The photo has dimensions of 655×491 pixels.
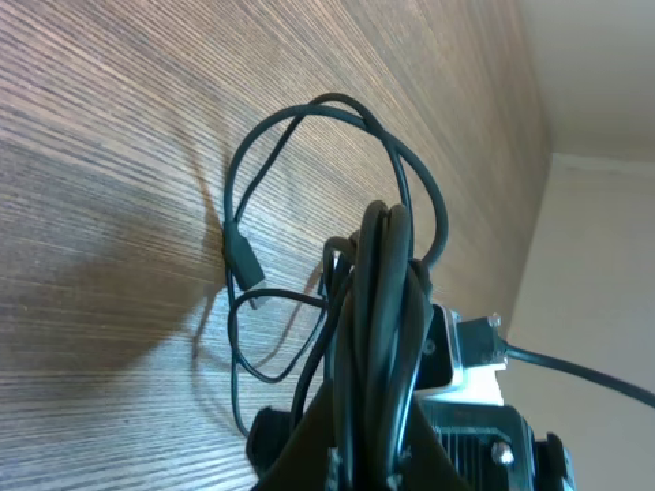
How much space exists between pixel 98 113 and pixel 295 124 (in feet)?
0.360

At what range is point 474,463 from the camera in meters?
0.144

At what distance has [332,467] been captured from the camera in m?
0.063

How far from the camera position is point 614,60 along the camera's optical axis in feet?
1.871

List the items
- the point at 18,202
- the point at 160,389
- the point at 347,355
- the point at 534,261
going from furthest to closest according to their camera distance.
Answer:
the point at 534,261
the point at 160,389
the point at 18,202
the point at 347,355

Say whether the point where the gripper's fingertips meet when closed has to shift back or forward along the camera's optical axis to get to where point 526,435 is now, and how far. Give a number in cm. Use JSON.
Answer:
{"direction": "forward", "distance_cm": 5.7}

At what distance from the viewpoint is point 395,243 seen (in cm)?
9.6

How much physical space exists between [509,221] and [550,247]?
0.736 feet

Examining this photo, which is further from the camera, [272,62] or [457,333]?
[272,62]

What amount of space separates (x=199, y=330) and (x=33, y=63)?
0.448ft

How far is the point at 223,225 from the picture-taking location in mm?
236

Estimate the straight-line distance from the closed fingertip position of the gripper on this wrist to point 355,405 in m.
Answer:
0.018

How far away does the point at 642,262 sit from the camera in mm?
758

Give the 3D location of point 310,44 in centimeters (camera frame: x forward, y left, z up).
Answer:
(25.9, 0.9, 11.7)

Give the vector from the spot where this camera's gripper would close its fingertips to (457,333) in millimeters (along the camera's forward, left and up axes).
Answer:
(112, -54, -8)

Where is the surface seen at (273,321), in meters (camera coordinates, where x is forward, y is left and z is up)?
(0.283, 0.033, -0.048)

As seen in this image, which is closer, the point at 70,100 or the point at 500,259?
the point at 70,100

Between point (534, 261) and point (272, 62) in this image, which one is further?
point (534, 261)

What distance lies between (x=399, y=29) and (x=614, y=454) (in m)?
0.793

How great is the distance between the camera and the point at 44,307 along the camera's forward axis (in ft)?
0.576

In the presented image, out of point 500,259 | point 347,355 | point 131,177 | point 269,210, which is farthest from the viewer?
point 500,259

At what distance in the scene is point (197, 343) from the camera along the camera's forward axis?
23.8 cm

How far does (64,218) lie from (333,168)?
167mm

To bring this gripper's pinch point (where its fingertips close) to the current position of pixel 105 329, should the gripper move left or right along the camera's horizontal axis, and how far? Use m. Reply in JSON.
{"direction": "left", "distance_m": 0.102}

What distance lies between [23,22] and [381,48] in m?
0.224

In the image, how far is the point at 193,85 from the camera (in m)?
0.206

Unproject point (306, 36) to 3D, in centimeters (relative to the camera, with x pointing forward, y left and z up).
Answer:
(25.5, 1.2, 12.0)
